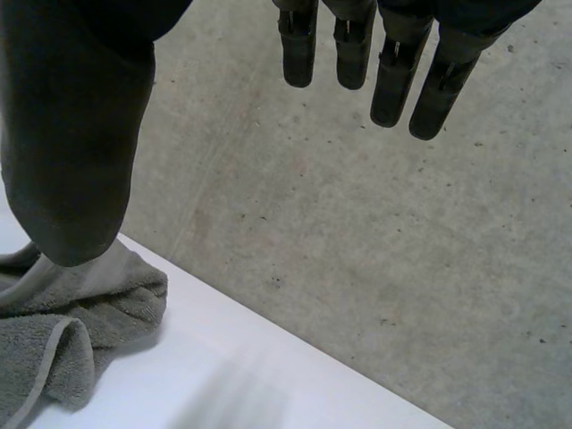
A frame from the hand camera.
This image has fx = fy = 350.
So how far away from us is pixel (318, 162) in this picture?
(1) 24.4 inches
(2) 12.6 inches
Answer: 1
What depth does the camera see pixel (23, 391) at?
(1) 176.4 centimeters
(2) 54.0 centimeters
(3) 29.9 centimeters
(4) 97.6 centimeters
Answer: 3
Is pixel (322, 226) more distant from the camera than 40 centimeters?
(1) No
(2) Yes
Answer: 2
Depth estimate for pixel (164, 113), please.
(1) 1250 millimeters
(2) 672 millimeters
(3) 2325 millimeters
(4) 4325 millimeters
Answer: 2
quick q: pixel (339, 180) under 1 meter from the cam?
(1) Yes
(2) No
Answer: 1
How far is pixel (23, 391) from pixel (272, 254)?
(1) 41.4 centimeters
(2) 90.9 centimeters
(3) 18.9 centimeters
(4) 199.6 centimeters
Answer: 1
